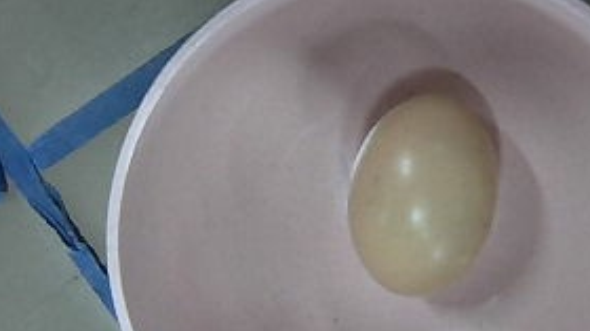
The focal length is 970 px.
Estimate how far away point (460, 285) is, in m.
0.299
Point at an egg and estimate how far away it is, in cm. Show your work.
Position in the image: (424, 173)
Edge pixels: (409, 293), (437, 93)
Span in pixels = sqrt((437 - 409)^2 + (293 - 93)^2) = 202 px
Real span: about 5.7 cm
Depth = focal length * real span / span in pixels = 970 * 5.7 / 202 = 27.4 cm
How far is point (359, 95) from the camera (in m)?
0.290
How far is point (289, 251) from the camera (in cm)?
29.6
